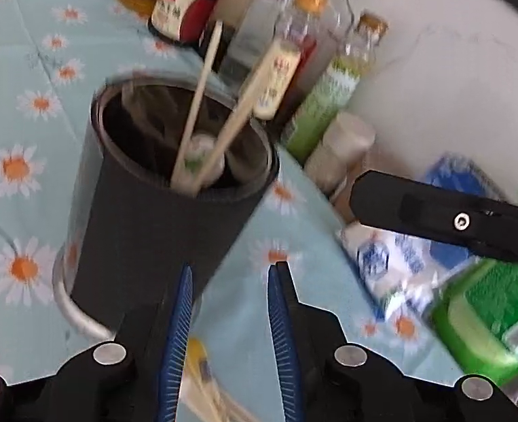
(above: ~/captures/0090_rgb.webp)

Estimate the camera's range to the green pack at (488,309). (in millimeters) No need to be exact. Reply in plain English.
The depth of the green pack at (488,309) is 398 millimetres.
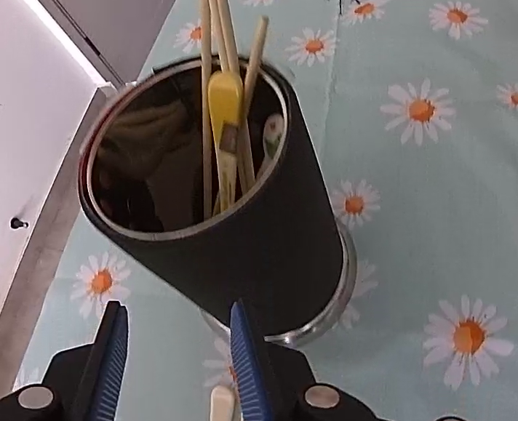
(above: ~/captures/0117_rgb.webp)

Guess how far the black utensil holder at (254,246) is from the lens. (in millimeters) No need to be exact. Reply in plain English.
By my estimate, the black utensil holder at (254,246) is 189 millimetres from the camera.
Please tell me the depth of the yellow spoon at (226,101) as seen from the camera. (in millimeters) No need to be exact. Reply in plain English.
The estimated depth of the yellow spoon at (226,101) from the camera is 208 millimetres.
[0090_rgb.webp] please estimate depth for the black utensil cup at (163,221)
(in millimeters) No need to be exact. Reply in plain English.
The range from the camera to the black utensil cup at (163,221) is 196 millimetres.
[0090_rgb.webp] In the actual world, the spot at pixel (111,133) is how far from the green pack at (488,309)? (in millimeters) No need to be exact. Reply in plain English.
distance from the spot at pixel (111,133) to the green pack at (488,309) is roughly 406 millimetres
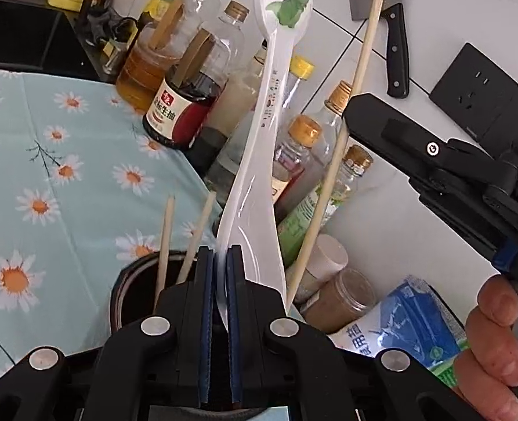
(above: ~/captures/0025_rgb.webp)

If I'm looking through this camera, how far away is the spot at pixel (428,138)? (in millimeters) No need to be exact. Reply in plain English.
The depth of the spot at pixel (428,138) is 133 millimetres.
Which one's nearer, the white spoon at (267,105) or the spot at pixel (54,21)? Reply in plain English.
Of the white spoon at (267,105) and the spot at pixel (54,21), the lower depth value goes to the white spoon at (267,105).
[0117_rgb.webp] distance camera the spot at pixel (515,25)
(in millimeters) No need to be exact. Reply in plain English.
By my estimate, the spot at pixel (515,25) is 366 millimetres from the camera.
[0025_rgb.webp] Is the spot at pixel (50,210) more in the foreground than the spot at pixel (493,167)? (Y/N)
N
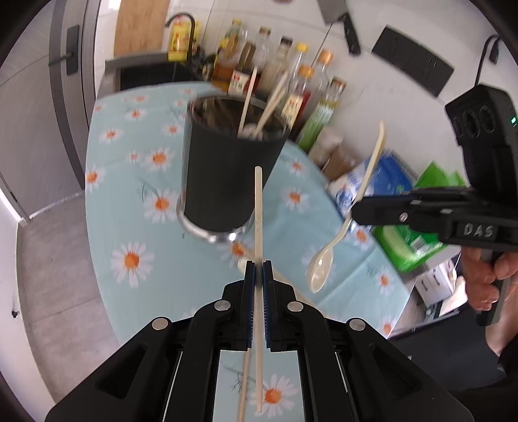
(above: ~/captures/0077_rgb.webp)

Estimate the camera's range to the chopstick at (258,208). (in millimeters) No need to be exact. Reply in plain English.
In camera coordinates, the chopstick at (258,208) has a depth of 140 millimetres.
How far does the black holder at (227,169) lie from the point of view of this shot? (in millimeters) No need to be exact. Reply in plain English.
The camera is separated from the black holder at (227,169) by 178 millimetres.
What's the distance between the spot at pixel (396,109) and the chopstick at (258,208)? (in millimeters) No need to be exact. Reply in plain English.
The actual distance between the spot at pixel (396,109) and the chopstick at (258,208) is close to 395 millimetres.
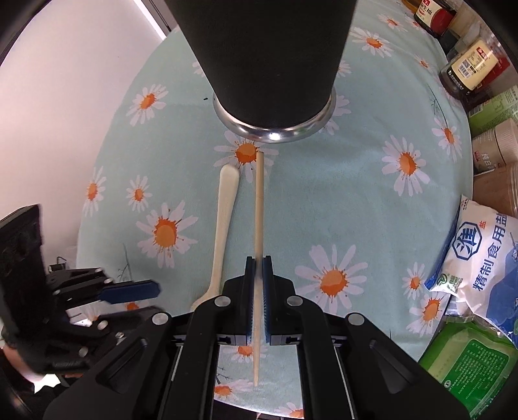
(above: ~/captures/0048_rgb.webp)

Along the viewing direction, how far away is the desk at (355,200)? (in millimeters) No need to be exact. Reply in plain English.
In this image, the depth of the desk at (355,200) is roughly 154 millimetres.
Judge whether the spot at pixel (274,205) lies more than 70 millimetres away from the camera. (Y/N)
Y
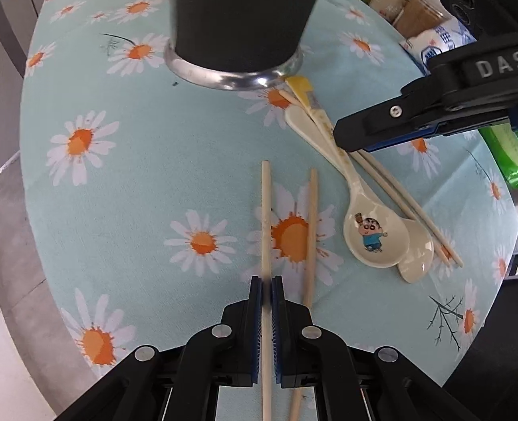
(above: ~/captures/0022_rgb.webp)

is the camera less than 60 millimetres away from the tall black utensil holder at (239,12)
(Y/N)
N
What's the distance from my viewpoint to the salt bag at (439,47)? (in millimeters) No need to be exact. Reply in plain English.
The camera is separated from the salt bag at (439,47) by 200 millimetres.
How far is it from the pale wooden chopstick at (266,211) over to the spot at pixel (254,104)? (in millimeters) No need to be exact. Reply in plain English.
The pale wooden chopstick at (266,211) and the spot at pixel (254,104) are 80 millimetres apart.
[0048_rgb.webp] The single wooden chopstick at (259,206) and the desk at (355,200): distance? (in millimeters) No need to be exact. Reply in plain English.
The single wooden chopstick at (259,206) and the desk at (355,200) sit about 85 millimetres from each other.
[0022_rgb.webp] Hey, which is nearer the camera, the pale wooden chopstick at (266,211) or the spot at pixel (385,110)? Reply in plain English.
In the comparison between the pale wooden chopstick at (266,211) and the spot at pixel (385,110), the closer to the camera is the spot at pixel (385,110).
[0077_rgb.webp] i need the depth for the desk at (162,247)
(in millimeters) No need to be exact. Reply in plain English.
The desk at (162,247) lies at roughly 243 millimetres from the camera.
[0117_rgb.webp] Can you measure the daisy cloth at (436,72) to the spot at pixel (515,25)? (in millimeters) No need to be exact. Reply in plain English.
The spot at pixel (515,25) lies at a distance from the daisy cloth at (436,72) of about 115 millimetres.
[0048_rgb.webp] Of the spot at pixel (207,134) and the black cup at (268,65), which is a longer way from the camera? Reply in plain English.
Between the spot at pixel (207,134) and the black cup at (268,65), the object deeper in the scene is the spot at pixel (207,134).
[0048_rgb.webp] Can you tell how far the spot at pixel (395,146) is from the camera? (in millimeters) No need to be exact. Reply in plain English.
Relative to the camera, the spot at pixel (395,146) sits at a depth of 151 millimetres.
